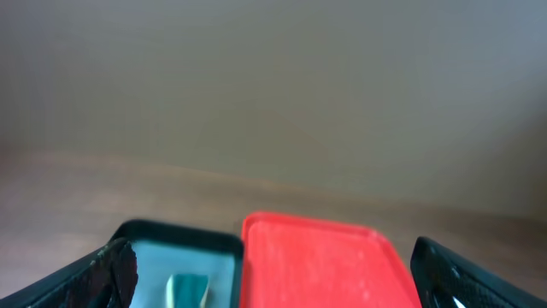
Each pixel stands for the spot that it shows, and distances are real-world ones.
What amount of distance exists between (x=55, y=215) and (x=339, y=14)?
62.8 centimetres

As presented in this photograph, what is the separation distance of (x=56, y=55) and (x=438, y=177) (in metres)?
0.948

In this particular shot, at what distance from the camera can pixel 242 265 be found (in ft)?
1.337

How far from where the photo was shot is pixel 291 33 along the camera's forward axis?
0.564 metres

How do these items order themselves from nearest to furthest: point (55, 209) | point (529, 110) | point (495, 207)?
point (55, 209) → point (529, 110) → point (495, 207)

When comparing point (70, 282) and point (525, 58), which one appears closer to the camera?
point (70, 282)

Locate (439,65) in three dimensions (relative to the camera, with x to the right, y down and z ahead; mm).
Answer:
(373, -200, 618)

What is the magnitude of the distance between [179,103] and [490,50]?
70.0 cm

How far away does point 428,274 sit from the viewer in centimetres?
8.4

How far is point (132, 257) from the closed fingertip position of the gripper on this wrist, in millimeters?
48

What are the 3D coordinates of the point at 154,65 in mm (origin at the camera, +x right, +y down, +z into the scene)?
(-248, -185, 573)

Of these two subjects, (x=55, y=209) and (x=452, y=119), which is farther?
(x=452, y=119)

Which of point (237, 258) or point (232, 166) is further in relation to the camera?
point (232, 166)

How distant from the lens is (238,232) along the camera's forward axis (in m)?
0.505

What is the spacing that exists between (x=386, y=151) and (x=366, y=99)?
0.154m

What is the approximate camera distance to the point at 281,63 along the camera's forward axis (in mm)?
591

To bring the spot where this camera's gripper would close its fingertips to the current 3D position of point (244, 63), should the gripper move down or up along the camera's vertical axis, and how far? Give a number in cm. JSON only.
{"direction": "up", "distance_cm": 22.5}

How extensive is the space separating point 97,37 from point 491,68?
851 millimetres

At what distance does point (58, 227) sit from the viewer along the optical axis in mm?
425

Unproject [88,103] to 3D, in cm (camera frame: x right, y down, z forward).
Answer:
(-40.2, -11.1, 59.6)

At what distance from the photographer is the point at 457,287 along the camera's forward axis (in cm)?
7.1

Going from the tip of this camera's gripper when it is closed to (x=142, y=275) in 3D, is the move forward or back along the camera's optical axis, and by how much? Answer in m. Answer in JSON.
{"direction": "forward", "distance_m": 0.285}

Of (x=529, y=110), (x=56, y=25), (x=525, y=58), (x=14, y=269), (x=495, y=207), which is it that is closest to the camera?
(x=14, y=269)

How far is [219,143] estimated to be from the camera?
0.662 metres

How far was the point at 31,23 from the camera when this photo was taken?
52.2cm

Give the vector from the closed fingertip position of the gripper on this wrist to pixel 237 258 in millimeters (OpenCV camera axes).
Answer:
(-56, 130, 338)

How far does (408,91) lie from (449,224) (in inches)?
14.02
